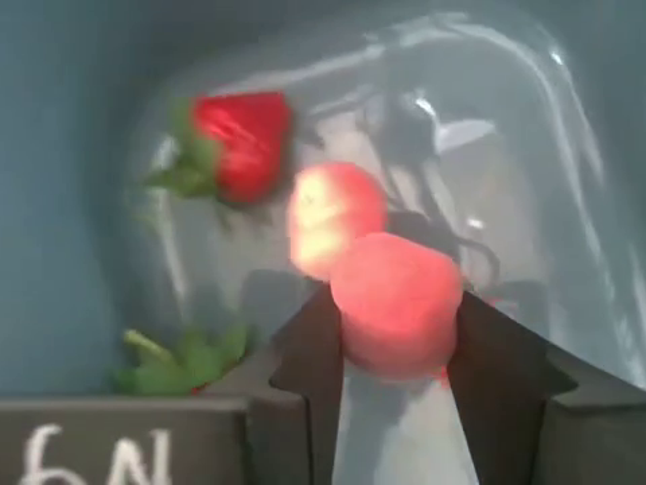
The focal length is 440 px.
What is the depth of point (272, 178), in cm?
13.8
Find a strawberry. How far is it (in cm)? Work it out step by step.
Location: (229, 134)
Edges: (174, 137), (282, 151)
Size in pixels = sqrt((282 - 174)**2 + (151 - 137)**2) = 109 px
Real size ~ 3.2 cm
Depth = focal length * real size / size in pixels = 440 * 3.2 / 109 = 12.9 cm
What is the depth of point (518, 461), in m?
0.069
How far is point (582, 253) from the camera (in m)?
0.139
